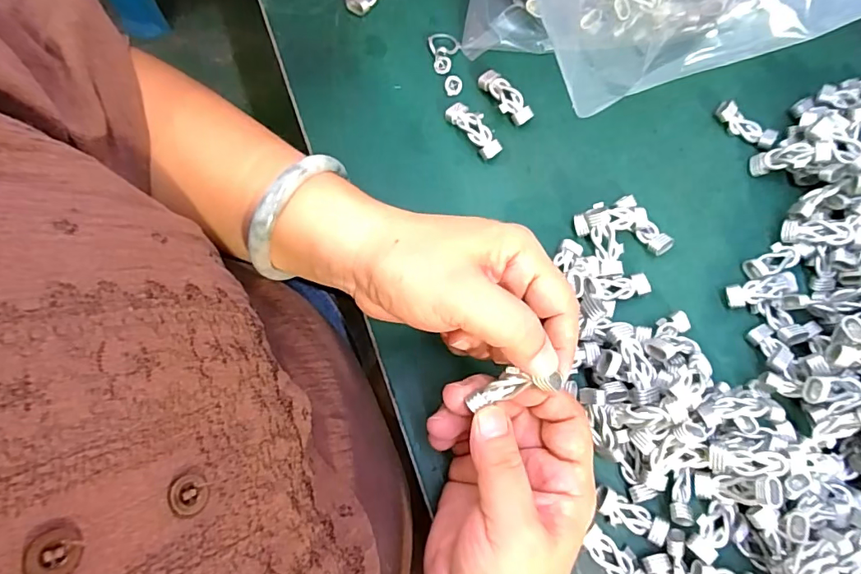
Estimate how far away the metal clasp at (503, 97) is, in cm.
34.6
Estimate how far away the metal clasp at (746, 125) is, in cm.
35.2
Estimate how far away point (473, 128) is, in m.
0.335
